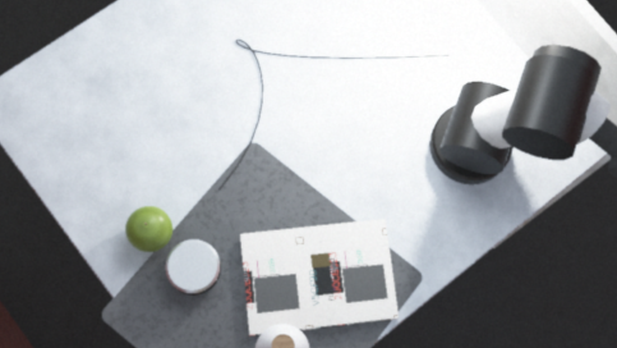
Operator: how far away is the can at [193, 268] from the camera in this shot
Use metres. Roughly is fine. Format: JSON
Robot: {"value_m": 1.4}
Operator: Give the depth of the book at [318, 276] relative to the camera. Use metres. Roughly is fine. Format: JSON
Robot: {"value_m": 1.5}
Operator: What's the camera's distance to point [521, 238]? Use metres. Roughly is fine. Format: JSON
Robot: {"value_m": 2.4}
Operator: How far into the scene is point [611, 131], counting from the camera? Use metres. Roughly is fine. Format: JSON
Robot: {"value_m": 1.3}
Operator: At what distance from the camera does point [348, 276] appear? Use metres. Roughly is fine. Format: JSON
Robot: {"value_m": 1.5}
